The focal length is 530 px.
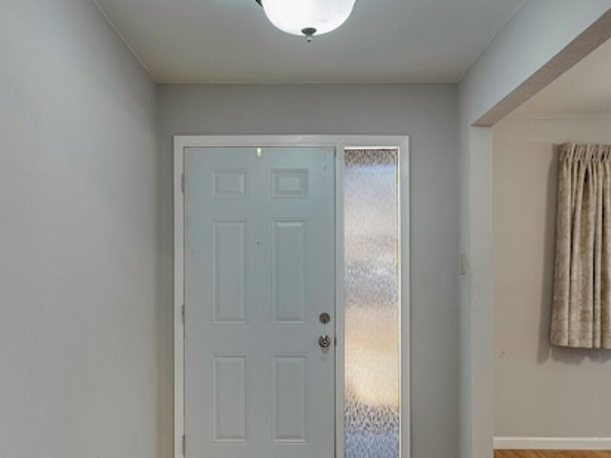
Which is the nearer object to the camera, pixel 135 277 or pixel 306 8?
pixel 306 8

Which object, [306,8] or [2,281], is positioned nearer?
[2,281]

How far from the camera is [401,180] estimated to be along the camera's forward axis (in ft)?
11.3

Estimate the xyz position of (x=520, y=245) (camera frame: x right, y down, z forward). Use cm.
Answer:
(165, 14, 416)

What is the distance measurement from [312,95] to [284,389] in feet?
6.19

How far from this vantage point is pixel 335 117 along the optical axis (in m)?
3.46

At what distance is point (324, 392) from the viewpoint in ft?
10.9

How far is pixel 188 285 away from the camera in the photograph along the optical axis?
3377 millimetres

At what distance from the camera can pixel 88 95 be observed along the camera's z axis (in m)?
2.31

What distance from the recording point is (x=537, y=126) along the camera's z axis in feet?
13.9

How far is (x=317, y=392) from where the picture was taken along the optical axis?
3.31 metres

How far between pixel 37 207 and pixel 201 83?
1.84 metres

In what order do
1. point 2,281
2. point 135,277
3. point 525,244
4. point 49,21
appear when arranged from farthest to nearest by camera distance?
1. point 525,244
2. point 135,277
3. point 49,21
4. point 2,281

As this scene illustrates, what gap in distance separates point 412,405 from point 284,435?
831mm

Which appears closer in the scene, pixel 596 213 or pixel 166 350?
pixel 166 350

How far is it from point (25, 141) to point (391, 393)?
2.59 m

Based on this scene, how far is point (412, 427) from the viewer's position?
3.30 meters

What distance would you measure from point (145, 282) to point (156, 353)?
0.50m

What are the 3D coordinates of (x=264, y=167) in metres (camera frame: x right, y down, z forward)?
(-0.27, -0.38, 3.42)

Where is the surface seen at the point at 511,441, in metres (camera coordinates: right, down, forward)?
(1.60, 1.65, 4.07)

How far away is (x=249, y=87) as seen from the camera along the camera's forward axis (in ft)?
11.3

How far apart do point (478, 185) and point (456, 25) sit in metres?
0.92

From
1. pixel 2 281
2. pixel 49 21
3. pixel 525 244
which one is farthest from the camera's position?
pixel 525 244
